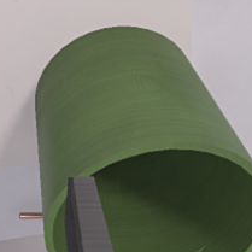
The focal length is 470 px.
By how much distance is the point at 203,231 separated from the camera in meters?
0.220

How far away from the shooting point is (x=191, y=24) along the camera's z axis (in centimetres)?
23.8

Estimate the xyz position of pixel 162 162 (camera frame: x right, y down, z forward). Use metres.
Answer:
(0.018, 0.019, 0.262)

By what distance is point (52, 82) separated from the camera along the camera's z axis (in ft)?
0.706

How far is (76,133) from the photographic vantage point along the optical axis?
0.175m

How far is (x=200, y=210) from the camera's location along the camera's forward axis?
22.8 cm

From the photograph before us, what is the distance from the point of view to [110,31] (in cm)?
22.3

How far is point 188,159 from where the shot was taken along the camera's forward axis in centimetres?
24.9

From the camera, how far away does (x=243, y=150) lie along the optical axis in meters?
0.176

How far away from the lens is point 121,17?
22.6 cm
